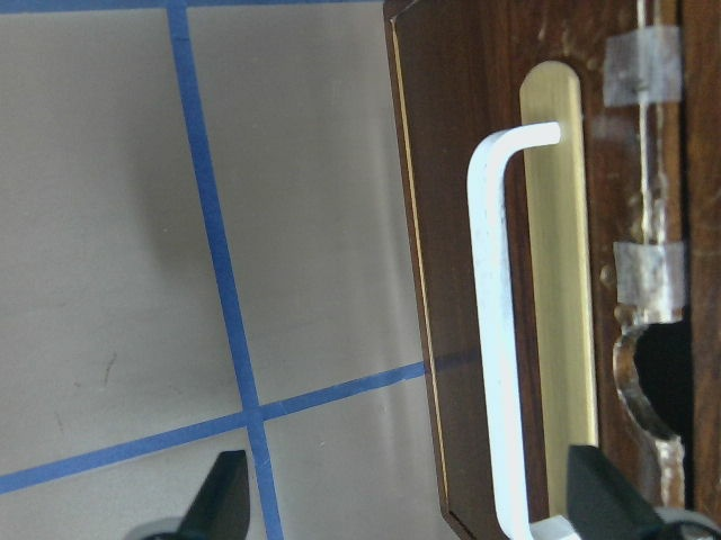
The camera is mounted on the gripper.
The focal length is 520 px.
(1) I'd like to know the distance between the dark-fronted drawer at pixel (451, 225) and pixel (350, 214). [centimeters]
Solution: 6.9 centimeters
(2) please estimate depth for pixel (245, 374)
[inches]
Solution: 12.5 inches
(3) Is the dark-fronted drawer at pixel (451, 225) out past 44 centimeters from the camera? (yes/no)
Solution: no
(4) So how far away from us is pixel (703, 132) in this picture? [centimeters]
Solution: 14.2 centimeters
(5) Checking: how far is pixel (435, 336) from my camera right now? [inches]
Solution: 13.1 inches
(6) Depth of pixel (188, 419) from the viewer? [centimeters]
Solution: 30.9 centimeters
